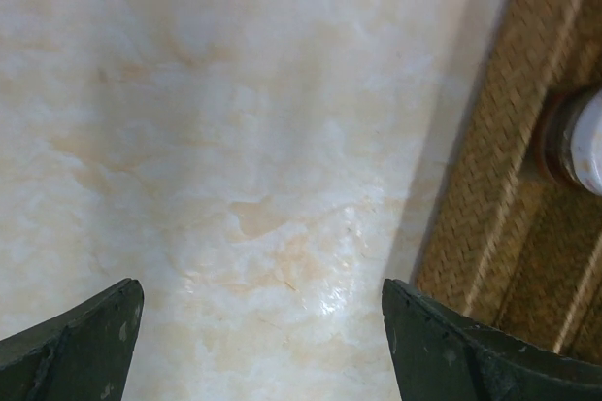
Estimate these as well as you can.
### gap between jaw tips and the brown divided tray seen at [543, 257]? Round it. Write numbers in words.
twenty-seven centimetres

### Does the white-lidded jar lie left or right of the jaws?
right

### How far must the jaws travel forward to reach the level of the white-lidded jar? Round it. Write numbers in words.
nine centimetres

